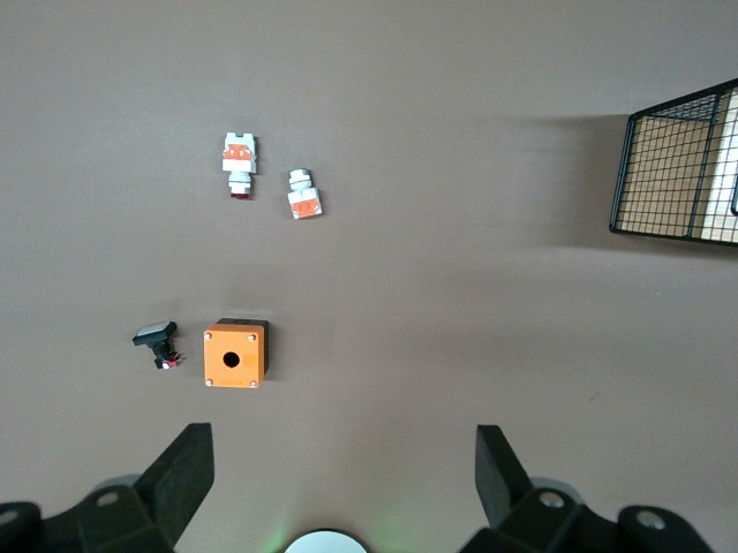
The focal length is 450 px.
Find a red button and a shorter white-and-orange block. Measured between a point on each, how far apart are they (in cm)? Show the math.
Red button: at (239, 161), depth ≈ 57.6 cm
Shorter white-and-orange block: at (306, 196), depth ≈ 58.4 cm
Offset in the image plane ≈ 9.6 cm
Depth offset = 58.4 − 57.6 = 0.8 cm
Total distance = √(offset in the image plane² + depth offset²) = √(9.6² + 0.8²) = 9.6 cm
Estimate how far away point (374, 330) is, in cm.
64.3
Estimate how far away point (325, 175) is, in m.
0.605
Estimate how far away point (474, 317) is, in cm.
64.1
